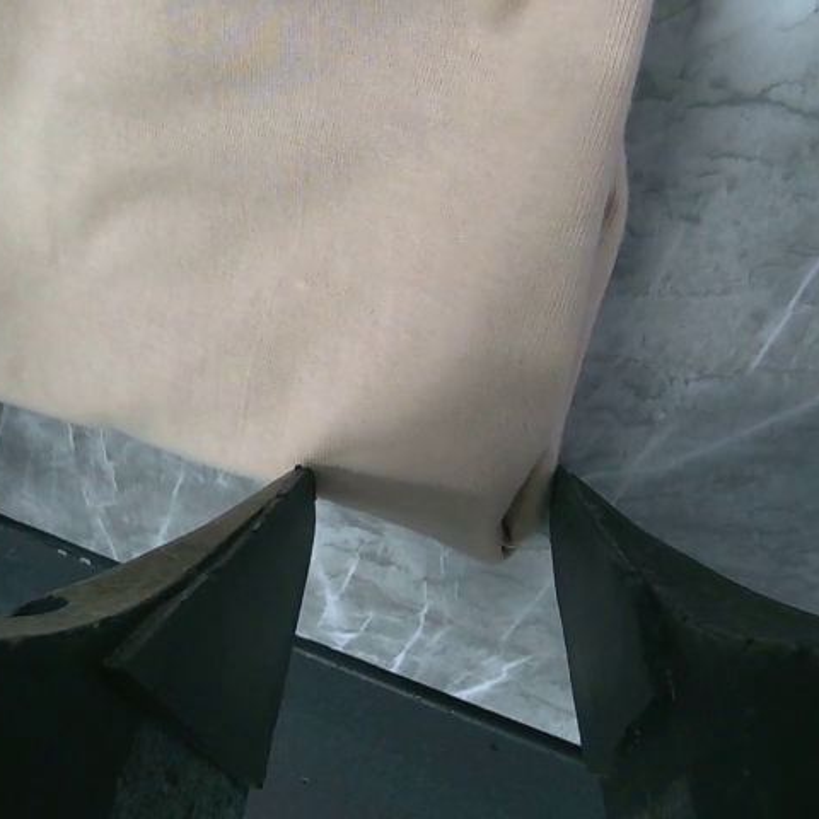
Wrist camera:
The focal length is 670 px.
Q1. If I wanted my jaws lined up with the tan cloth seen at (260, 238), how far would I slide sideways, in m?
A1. Left 0.035 m.

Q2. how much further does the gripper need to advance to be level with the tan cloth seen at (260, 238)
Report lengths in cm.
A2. 3.5 cm.

